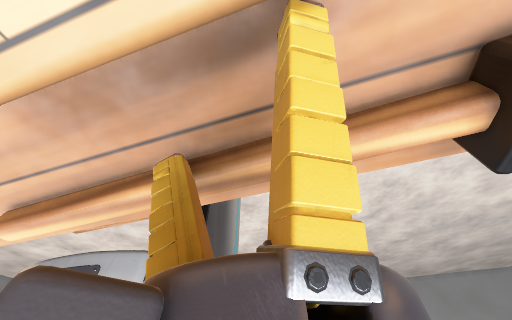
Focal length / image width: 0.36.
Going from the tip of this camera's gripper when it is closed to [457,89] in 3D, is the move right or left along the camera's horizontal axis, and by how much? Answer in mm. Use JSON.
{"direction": "right", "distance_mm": 127}

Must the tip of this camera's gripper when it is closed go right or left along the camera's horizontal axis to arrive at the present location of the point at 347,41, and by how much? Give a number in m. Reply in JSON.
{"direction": "right", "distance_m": 0.052}

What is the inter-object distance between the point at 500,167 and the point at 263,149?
154 mm

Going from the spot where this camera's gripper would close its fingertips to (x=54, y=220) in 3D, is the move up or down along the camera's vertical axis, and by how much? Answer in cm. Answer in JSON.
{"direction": "down", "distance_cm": 7.5}

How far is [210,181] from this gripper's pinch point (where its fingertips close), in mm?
55

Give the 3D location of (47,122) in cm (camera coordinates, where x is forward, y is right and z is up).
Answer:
(15.3, -16.2, 2.9)

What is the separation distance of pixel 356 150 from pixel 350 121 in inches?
0.83

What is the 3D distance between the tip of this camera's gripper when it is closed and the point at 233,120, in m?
0.030

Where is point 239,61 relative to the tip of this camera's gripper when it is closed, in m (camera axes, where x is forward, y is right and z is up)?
(-0.015, -0.014, 0.047)

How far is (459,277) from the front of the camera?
292.8 cm

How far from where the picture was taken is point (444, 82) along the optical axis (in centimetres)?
13.7

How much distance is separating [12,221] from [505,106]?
0.417 m

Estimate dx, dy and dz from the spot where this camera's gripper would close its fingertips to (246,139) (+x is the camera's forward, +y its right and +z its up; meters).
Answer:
(0.027, -0.012, 0.002)

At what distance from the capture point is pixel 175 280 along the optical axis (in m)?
0.041

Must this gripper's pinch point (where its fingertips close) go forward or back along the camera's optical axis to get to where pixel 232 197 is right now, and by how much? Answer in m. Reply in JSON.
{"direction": "forward", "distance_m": 0.082}

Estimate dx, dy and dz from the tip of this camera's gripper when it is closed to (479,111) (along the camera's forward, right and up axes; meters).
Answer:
(-0.021, 0.132, 0.013)

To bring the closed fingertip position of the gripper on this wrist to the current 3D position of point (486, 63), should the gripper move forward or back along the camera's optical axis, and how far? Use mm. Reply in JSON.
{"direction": "back", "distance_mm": 22}

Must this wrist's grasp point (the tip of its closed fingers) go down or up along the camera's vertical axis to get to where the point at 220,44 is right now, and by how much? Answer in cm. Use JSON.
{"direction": "up", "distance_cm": 5.4}

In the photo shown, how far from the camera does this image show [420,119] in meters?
0.125

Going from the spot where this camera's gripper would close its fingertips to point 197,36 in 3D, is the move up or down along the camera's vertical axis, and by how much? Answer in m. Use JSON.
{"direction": "up", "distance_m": 0.057}
